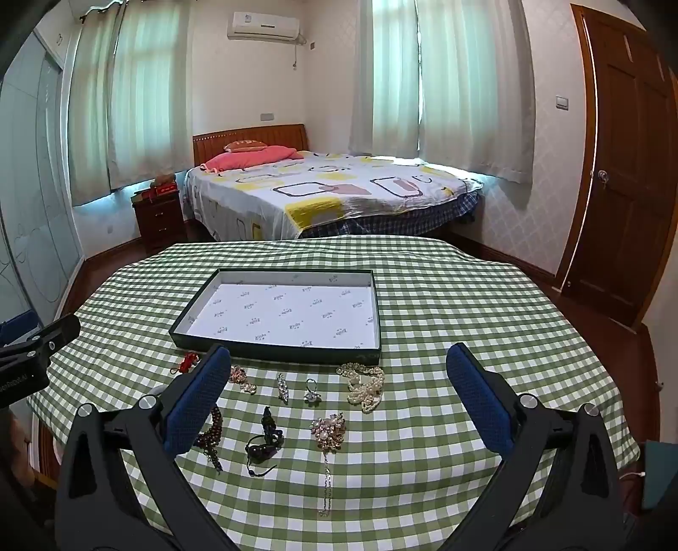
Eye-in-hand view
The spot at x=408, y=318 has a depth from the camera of 17.1in.
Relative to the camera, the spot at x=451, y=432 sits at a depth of 9.6in.
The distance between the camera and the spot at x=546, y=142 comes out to 42.2in.
